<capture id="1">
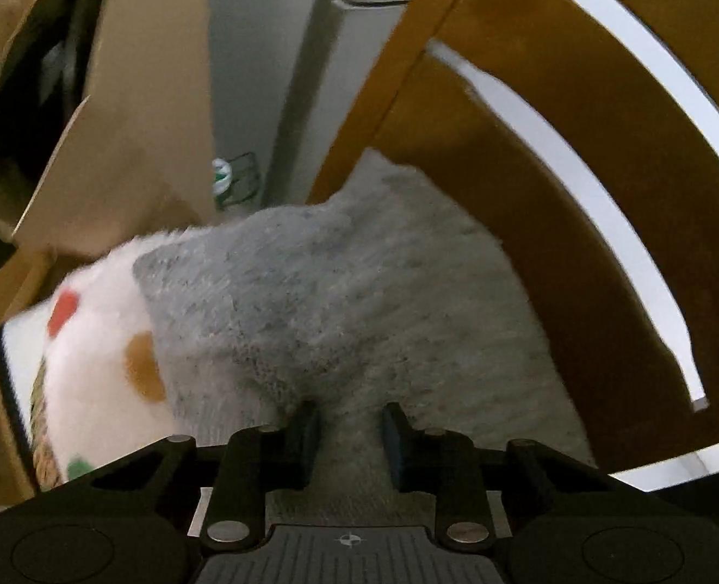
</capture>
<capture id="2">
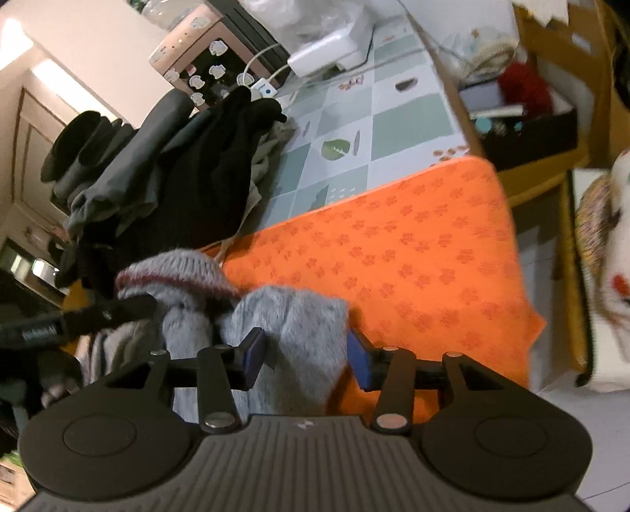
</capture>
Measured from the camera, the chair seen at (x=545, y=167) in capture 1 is 26 cm away.
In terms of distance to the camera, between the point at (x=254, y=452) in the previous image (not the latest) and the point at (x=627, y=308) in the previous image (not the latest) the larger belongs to the point at (x=627, y=308) in the previous image (not the latest).
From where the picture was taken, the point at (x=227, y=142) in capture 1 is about 59 cm away.
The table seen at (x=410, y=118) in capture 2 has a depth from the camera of 32 cm.
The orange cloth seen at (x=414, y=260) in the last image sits 21 cm from the camera.
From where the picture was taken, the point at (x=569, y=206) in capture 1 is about 25 cm away.
